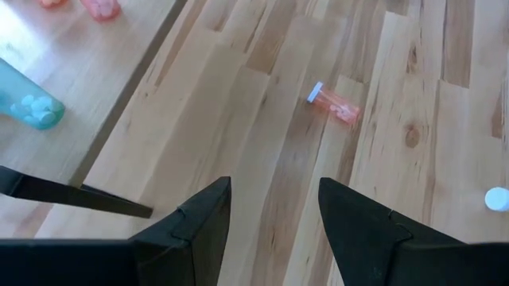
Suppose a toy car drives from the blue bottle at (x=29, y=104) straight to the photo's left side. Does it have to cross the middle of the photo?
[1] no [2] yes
[1] no
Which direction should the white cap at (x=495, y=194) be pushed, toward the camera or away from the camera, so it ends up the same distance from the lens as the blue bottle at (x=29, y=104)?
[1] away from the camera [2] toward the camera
[2] toward the camera
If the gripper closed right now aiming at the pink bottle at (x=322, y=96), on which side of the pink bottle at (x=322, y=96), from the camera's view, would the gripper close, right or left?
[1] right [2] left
[2] left
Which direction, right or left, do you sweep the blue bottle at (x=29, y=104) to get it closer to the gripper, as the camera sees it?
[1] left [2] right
[2] right
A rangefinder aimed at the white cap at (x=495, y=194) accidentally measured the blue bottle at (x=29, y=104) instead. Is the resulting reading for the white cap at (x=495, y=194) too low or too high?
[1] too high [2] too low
[2] too low
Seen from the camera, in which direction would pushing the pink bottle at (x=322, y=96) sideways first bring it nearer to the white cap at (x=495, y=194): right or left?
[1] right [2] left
[1] right
